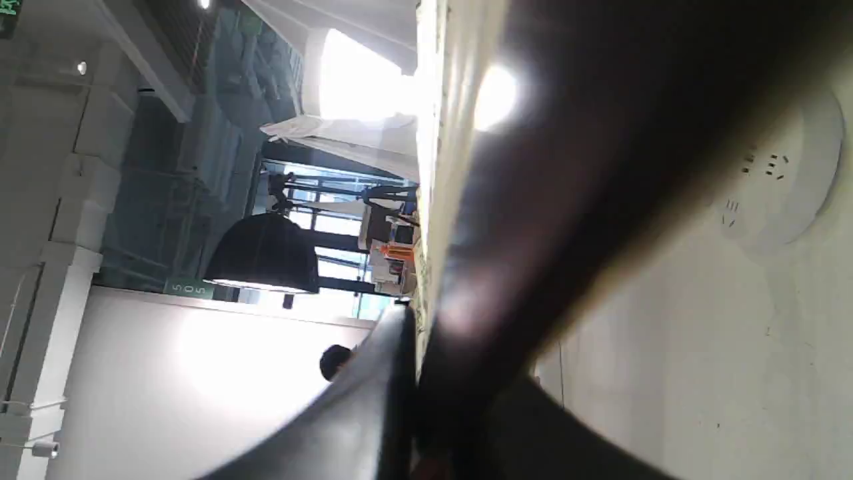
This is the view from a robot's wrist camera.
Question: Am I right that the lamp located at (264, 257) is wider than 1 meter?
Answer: No

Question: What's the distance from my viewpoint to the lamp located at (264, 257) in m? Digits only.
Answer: 3.93

